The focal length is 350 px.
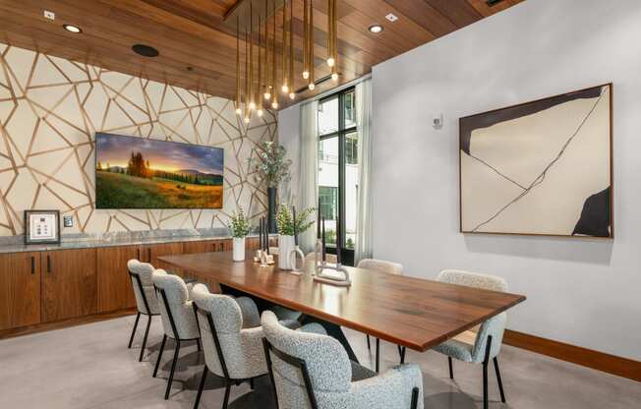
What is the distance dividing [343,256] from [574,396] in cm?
337

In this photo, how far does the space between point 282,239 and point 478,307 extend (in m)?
1.50

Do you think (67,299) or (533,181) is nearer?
(533,181)

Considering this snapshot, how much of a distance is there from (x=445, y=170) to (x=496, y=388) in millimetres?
2143

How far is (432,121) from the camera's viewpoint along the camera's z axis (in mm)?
3928

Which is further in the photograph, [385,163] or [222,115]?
[222,115]

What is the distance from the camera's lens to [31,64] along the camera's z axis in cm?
411

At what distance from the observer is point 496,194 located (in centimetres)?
335

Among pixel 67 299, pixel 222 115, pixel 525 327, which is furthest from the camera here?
pixel 222 115

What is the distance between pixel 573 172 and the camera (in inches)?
113

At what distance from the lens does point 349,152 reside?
540cm

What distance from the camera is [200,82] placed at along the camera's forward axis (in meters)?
5.11

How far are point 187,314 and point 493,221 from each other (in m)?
2.83

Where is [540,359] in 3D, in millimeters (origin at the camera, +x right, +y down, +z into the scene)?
(1891, 1333, 2990)

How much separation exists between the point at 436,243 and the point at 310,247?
265 centimetres

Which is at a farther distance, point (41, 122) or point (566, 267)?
point (41, 122)

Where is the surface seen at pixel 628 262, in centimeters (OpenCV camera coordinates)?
(235, 44, 265)

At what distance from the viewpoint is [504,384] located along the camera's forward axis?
8.39 ft

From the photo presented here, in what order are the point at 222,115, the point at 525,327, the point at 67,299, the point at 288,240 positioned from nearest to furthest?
the point at 288,240, the point at 525,327, the point at 67,299, the point at 222,115

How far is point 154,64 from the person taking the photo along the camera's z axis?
4.49 metres

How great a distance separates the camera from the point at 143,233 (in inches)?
194

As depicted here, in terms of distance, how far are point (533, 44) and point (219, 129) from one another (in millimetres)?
4468

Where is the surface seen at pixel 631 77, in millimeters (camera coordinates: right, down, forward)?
(2382, -975, 2660)
